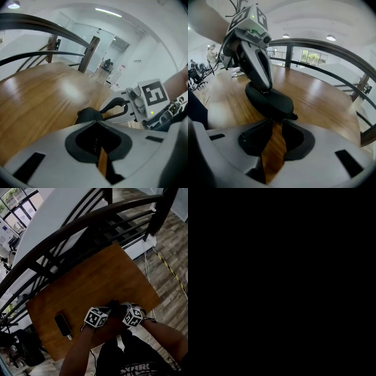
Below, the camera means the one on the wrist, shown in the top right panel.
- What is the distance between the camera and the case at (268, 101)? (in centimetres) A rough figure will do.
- 10 cm
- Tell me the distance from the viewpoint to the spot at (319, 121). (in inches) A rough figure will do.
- 5 in
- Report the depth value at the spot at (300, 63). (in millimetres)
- 498 mm
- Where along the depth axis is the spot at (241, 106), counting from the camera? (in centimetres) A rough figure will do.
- 14 cm
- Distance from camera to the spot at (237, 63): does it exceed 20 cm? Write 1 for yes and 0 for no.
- 0
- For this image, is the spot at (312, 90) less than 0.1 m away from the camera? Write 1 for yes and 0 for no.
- 0
